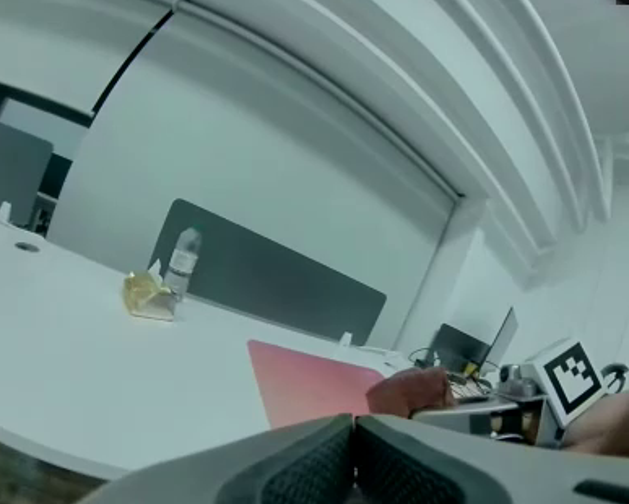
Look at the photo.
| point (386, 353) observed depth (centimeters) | 96 |
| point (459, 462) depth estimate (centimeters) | 5 |
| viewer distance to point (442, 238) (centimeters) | 140 |
